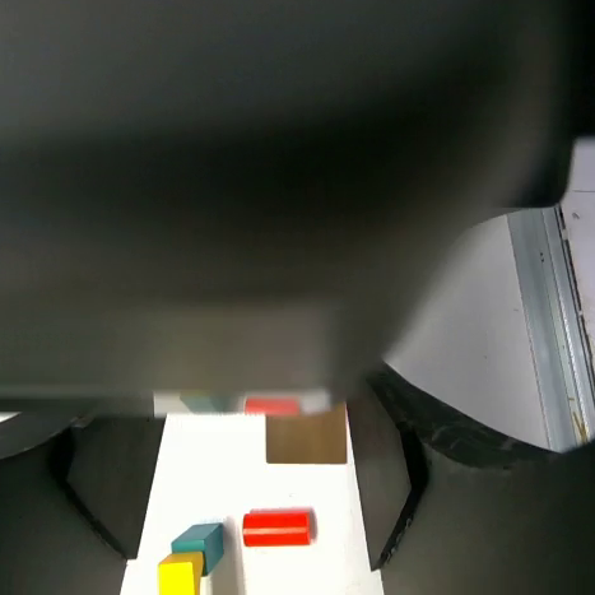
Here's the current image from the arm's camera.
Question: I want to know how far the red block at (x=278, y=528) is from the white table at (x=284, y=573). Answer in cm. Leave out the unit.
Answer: 4.3

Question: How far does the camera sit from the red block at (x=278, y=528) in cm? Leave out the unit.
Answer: 37.8

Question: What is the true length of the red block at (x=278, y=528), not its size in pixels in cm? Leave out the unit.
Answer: 5.4

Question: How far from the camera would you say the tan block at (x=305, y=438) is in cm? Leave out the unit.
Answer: 14.9

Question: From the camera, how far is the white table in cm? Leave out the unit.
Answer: 38.8

